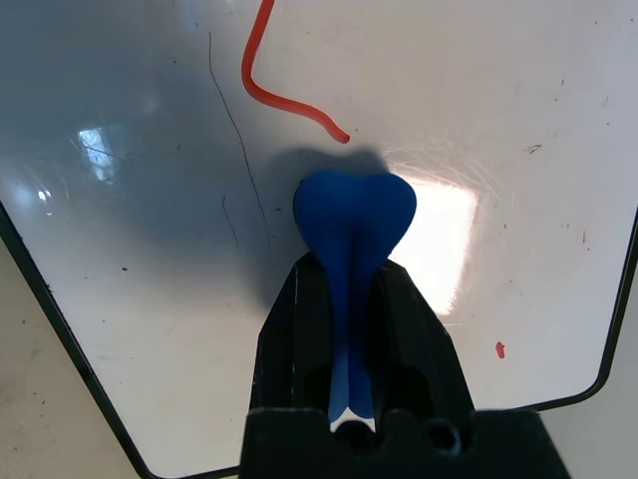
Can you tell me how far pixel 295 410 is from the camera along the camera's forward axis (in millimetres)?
61

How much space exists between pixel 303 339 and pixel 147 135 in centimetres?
6.9

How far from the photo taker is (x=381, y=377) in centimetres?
8.8

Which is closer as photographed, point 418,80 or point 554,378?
point 418,80

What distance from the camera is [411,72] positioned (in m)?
0.107

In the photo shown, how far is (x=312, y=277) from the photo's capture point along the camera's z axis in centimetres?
10.0

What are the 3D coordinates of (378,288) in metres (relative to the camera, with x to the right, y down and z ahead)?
(0.017, 0.013, 0.100)

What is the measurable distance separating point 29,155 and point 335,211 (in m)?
0.083

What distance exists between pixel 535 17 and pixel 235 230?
0.335ft

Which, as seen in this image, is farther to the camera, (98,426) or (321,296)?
(98,426)

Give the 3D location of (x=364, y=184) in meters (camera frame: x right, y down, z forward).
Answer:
(0.014, -0.015, 0.106)

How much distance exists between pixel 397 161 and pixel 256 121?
0.043 metres

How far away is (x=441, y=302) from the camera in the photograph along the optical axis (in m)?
0.142

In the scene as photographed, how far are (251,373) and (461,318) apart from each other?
81 millimetres

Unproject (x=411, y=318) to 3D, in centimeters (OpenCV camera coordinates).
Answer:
(2.2, 1.8, 8.9)

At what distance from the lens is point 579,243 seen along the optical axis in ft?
0.450

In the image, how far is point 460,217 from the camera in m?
0.128

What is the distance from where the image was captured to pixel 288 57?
102 millimetres

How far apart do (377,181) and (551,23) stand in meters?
0.063

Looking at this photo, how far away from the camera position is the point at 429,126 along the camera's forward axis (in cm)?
11.3
